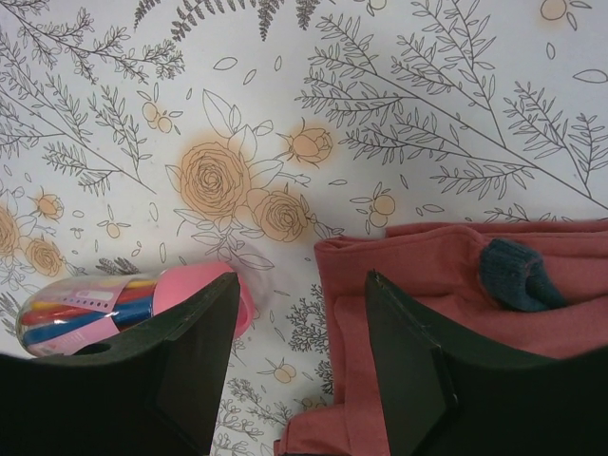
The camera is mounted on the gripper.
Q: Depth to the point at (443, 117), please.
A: around 15.8 cm
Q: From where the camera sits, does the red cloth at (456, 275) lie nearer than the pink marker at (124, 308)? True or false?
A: true
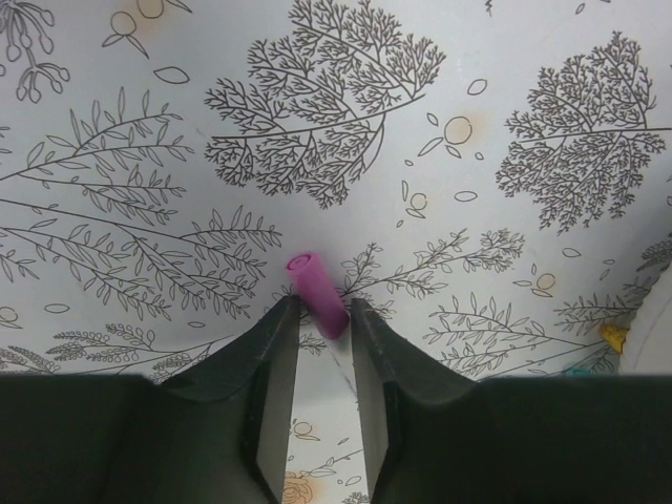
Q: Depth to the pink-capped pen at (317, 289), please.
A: around 14.5 cm
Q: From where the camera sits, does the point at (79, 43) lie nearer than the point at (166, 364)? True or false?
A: true
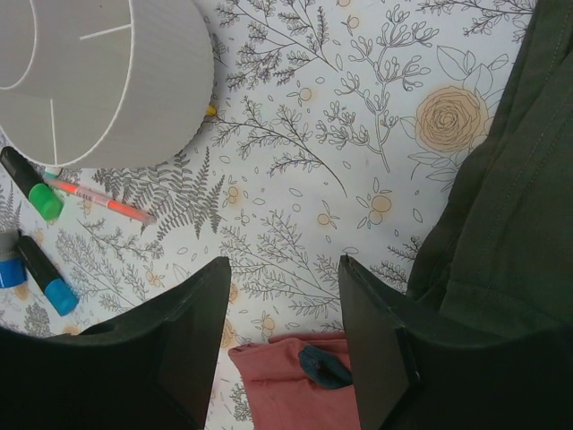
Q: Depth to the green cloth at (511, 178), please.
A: around 17.5 cm
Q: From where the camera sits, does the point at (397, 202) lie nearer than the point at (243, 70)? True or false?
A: true
